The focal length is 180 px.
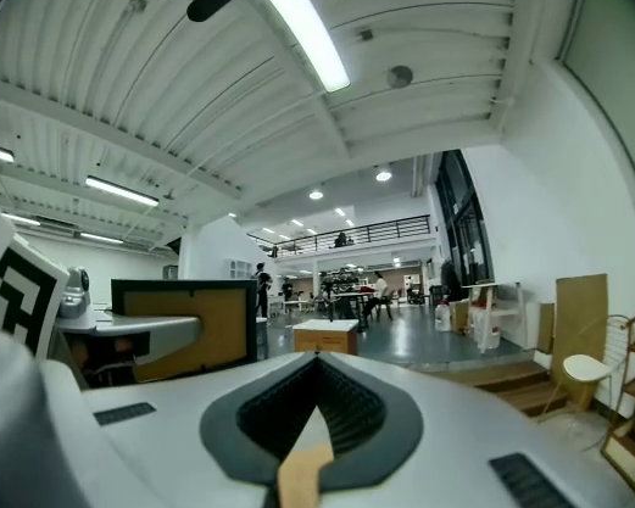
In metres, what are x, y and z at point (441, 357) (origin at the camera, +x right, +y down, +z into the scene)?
(1.367, 1.129, 1.631)

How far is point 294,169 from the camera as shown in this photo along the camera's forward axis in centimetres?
249.7

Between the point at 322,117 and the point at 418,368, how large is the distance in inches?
106.40

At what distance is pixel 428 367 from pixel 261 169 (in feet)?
10.662

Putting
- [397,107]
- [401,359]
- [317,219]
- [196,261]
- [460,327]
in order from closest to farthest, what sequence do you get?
[397,107], [401,359], [460,327], [196,261], [317,219]

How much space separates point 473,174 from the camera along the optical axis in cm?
252.4

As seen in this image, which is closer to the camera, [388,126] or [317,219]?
[388,126]

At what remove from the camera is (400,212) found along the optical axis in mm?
5529

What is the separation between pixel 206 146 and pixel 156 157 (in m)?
0.647

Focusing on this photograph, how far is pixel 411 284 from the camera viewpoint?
556.1cm

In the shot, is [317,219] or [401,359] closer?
[401,359]

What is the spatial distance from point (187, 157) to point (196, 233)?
80.41 inches

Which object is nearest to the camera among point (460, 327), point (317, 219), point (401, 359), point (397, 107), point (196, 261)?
point (397, 107)

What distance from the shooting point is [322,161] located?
231.6cm

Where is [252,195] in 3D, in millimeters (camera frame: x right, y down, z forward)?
(-1034, -943, 2808)

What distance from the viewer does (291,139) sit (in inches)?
79.76

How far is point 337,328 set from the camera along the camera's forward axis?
1.703 m

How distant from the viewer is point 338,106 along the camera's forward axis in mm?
1594

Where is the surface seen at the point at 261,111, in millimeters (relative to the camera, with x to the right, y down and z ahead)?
(-568, -1458, 1580)

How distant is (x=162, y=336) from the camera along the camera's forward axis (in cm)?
11.7

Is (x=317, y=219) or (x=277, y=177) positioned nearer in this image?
(x=277, y=177)

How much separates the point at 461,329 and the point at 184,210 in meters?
5.536

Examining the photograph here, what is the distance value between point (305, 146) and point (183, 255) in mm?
3441
